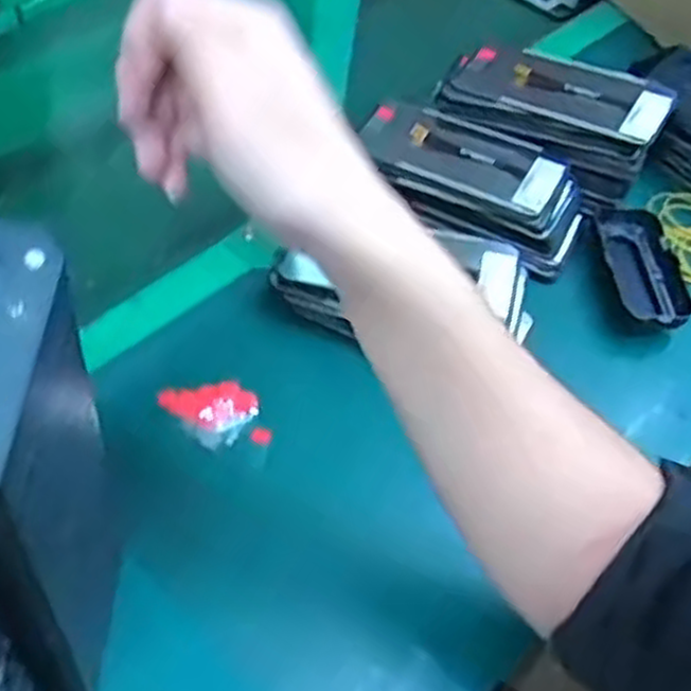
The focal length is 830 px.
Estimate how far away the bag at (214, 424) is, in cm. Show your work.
Edges: (160, 391), (266, 460)
Physical span ≈ 8.4 cm
Span in the image = √((266 − 160)² + (460 − 391)²) = 126 px
Depth = focal length × physical span / span in the image = 830 × 8.4 / 126 = 55.3 cm
